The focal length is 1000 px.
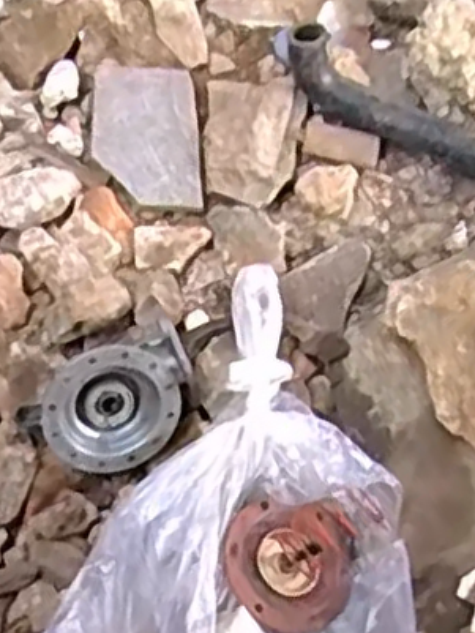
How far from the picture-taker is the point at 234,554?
0.541 m

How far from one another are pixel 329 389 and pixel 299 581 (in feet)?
0.408

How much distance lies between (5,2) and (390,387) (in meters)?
0.360

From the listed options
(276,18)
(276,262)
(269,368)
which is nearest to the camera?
(269,368)

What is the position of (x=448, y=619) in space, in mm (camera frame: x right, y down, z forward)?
(121, 173, 567)

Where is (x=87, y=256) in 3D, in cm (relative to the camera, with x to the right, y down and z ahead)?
(-9.4, -3.7, 62.8)

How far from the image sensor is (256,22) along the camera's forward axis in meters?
0.703

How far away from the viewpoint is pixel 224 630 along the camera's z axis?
0.541 m

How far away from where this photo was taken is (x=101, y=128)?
657mm

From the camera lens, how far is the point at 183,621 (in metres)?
0.504

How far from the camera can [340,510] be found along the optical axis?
1.855ft

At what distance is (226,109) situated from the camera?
667 millimetres

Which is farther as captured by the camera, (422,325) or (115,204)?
(115,204)

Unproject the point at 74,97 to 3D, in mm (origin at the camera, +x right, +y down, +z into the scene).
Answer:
(-108, -144, 665)

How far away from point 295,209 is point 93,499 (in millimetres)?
226

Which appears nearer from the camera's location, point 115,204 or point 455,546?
point 455,546

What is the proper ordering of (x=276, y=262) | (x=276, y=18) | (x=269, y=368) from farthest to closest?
(x=276, y=18) > (x=276, y=262) > (x=269, y=368)

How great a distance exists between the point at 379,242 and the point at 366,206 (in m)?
0.027

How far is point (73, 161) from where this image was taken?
65.3 centimetres

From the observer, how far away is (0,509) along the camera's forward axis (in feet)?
1.875

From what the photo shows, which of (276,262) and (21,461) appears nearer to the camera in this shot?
(21,461)

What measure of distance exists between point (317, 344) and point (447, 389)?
0.089m

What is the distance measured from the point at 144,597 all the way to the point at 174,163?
28.0cm
